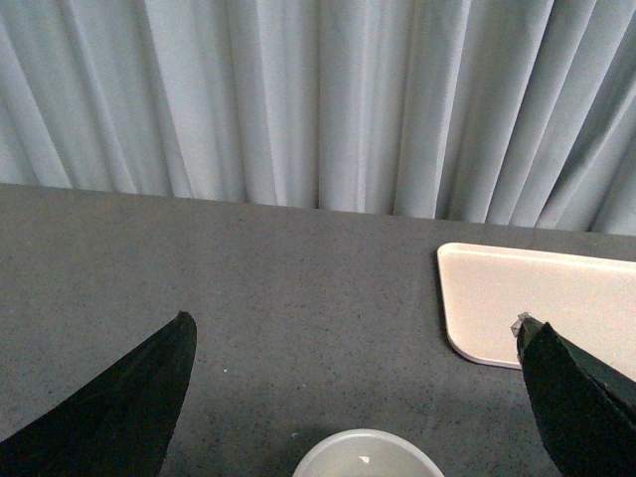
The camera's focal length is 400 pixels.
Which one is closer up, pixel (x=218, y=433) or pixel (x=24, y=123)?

Pixel (x=218, y=433)

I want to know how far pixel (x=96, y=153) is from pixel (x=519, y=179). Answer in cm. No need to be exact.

72 cm

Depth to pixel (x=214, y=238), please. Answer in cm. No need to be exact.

61 cm

